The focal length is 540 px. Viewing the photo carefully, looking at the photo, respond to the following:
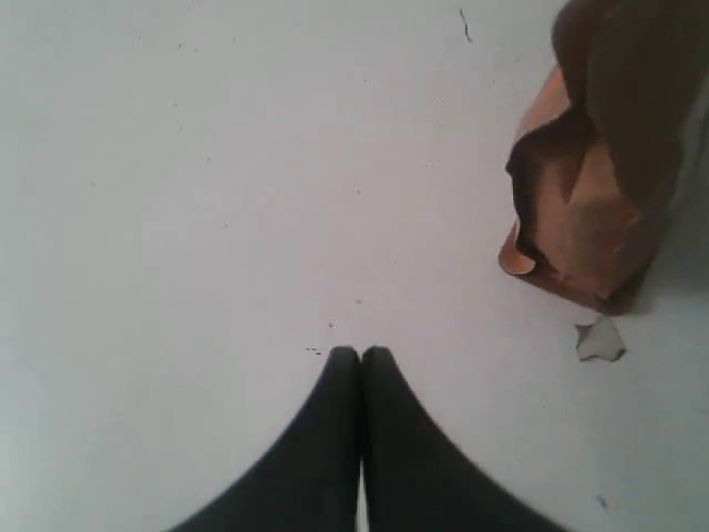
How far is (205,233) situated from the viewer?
0.353 meters

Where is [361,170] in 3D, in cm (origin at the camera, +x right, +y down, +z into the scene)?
(0.6, -4.5, 33.9)

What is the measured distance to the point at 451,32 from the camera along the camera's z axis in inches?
14.44

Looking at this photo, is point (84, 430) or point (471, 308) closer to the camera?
point (471, 308)

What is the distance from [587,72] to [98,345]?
0.317 meters

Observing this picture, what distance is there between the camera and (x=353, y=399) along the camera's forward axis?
0.092 meters

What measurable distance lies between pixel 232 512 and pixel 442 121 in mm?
303

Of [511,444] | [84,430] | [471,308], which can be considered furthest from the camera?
[84,430]

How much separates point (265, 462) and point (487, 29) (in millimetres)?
345

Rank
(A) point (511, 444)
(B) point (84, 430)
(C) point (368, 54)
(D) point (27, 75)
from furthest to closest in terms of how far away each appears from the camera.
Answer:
1. (D) point (27, 75)
2. (C) point (368, 54)
3. (B) point (84, 430)
4. (A) point (511, 444)

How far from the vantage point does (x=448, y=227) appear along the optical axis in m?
0.305

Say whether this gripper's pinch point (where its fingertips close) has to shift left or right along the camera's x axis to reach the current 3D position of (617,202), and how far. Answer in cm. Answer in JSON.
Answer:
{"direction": "right", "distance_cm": 8.3}

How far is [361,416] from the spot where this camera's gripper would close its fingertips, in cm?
2.8

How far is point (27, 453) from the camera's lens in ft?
1.058

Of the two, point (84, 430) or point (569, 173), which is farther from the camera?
point (84, 430)

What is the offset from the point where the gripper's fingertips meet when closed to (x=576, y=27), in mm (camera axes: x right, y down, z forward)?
(49, -80, 4)

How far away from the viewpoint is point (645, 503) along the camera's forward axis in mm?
225

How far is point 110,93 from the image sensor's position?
0.441m

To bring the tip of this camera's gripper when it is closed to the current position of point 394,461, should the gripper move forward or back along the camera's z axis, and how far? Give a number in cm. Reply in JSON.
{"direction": "back", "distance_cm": 4.5}

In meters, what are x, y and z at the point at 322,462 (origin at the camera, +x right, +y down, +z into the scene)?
(-0.004, 0.030, 0.074)

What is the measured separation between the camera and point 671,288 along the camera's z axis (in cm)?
25.8

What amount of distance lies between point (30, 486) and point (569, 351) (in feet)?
0.995

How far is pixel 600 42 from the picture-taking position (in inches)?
4.91

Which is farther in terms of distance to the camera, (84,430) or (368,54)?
(368,54)

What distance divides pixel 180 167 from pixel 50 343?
0.461 feet

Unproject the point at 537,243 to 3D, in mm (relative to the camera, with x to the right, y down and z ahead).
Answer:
(82, 1, 242)
